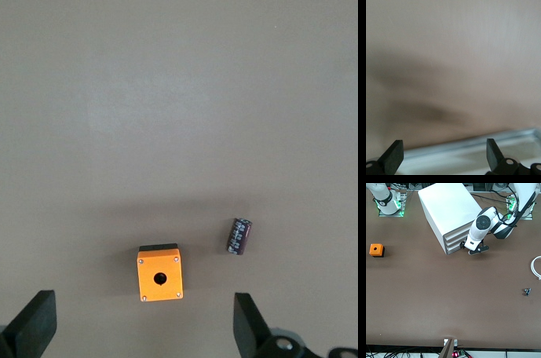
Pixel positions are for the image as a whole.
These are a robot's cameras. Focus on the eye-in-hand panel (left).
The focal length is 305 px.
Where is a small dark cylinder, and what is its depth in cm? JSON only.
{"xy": [239, 235], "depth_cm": 54.1}
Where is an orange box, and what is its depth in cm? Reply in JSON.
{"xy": [158, 272], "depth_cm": 51.6}
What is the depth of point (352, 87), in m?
0.533
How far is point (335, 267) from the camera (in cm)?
58.4
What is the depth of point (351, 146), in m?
0.549
